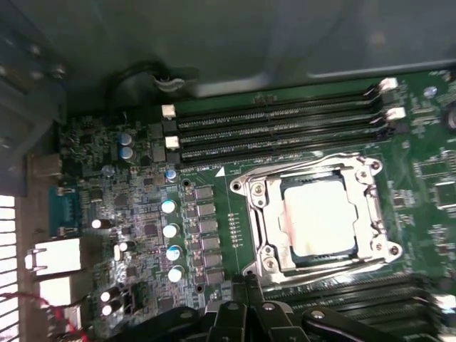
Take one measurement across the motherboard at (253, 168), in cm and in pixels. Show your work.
Real span ≈ 12.8 cm
Edge pixels: (248, 93), (262, 288)
Apparent span = sqrt((262 - 248)^2 + (288 - 93)^2) = 196 px
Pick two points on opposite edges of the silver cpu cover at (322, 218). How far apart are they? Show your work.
Real span ≈ 8.4 cm
Edge pixels: (251, 231), (379, 208)
Apparent span = sqrt((379 - 251)^2 + (231 - 208)^2) = 130 px
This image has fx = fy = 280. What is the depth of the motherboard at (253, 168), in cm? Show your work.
Distance from the camera = focal length * real span / apparent span = 280 * 12.8 / 196 = 18.3 cm
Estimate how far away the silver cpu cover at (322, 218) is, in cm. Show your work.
Distance from the camera = focal length * real span / apparent span = 280 * 8.4 / 130 = 18.1 cm
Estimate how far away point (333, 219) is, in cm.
17.5
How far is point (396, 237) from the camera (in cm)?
18.1
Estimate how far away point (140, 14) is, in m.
0.12
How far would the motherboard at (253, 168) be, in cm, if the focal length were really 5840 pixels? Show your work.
Distance from the camera = focal length * real span / apparent span = 5840 * 12.8 / 196 = 381.4 cm
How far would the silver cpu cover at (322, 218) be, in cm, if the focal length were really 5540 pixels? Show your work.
Distance from the camera = focal length * real span / apparent span = 5540 * 8.4 / 130 = 358.0 cm
